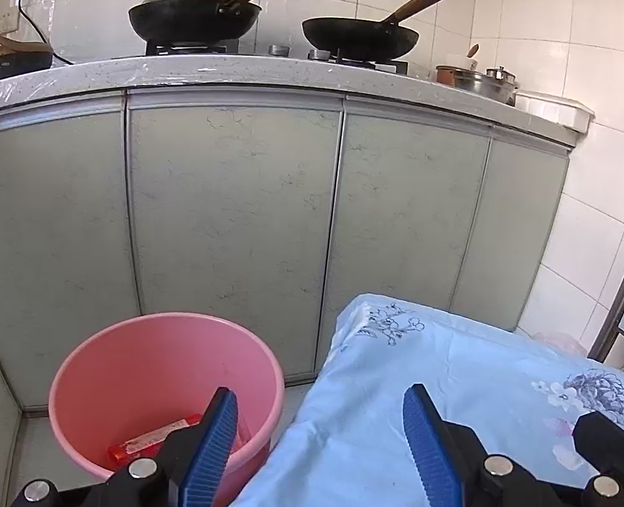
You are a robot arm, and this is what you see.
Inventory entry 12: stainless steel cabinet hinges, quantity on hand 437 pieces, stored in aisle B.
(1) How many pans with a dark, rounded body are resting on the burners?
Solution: Two pans.
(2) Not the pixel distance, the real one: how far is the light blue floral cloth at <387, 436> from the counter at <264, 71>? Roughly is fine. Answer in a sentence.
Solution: The straight-line distance between the light blue floral cloth at <387, 436> and the counter at <264, 71> is 581 millimetres.
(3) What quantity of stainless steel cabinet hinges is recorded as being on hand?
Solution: The recorded quantity on hand is 437 pieces.
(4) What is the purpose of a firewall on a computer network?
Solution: A firewall monitors network traffic and blocks connections that its security rules do not permit.
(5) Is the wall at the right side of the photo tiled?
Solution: Yes, the wall at the right is covered with tiles.
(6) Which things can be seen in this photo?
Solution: The photo shows two dark pans on burners, a counter with cabinets below, a metal pot, a white container, a pink bucket holding a red item, a light blue floral cloth, tiled walls and parts of a gripper.
